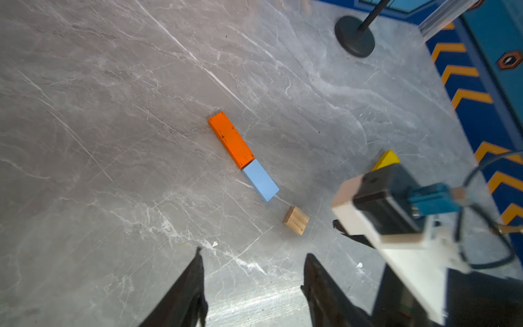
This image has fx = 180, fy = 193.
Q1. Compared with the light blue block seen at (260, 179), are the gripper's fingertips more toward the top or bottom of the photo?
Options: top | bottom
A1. bottom

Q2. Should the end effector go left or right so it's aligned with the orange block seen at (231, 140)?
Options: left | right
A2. left

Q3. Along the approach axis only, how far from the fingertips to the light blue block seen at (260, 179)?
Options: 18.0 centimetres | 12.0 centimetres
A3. 18.0 centimetres

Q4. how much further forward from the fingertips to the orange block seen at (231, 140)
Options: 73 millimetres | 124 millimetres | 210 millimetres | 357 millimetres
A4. 210 millimetres

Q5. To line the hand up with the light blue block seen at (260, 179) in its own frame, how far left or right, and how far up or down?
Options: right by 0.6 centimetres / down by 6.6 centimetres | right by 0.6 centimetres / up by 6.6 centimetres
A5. right by 0.6 centimetres / down by 6.6 centimetres

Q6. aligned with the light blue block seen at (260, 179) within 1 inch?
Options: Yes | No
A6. No

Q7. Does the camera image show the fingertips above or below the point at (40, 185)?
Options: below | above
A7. below

